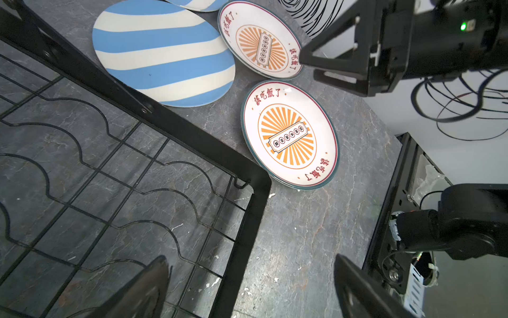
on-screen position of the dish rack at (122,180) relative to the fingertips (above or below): Above.
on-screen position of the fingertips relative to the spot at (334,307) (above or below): Above.
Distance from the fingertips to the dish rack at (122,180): 18.0 cm.
